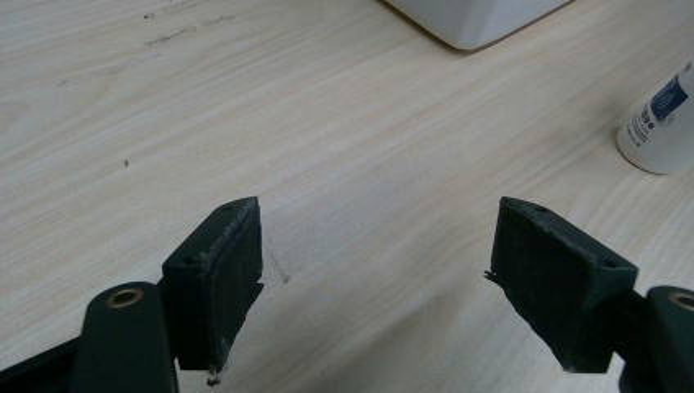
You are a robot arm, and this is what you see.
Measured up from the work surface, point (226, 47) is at 0 mm.
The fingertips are 28 mm off the work surface.
